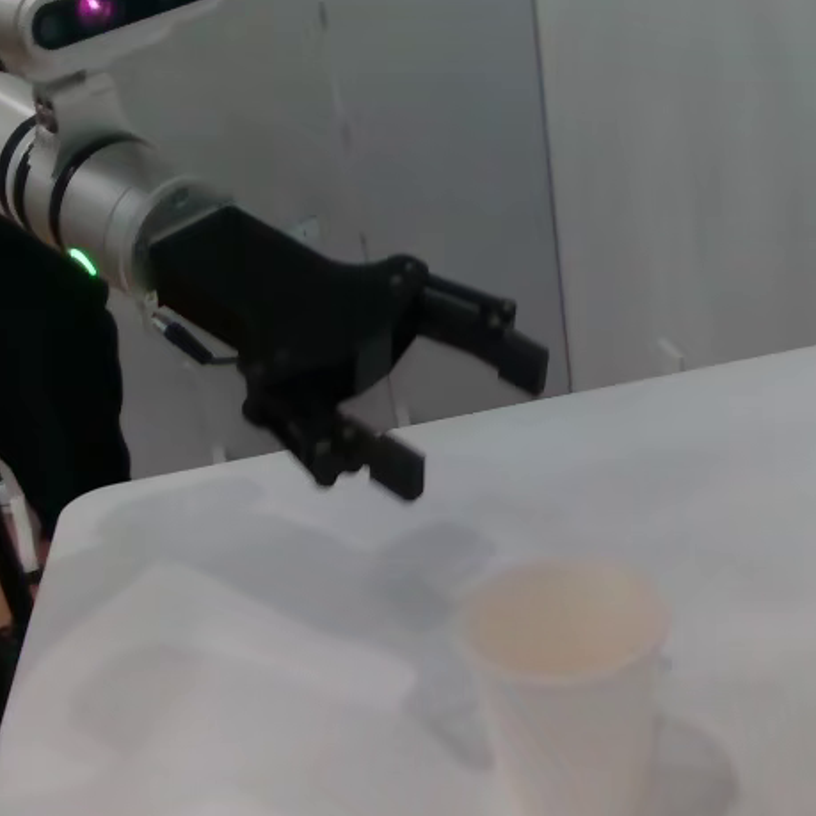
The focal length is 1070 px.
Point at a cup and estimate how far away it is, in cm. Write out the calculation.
Location: (564, 690)
Edges: (482, 699), (656, 699)
Size in pixels = 656 - 482 = 174 px
Real size ≈ 6.0 cm
Depth = focal length · real size / size in pixels = 1070 · 6.0 / 174 = 36.9 cm
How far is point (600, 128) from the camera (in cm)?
158.4
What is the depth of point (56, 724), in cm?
47.1
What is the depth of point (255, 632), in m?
0.521
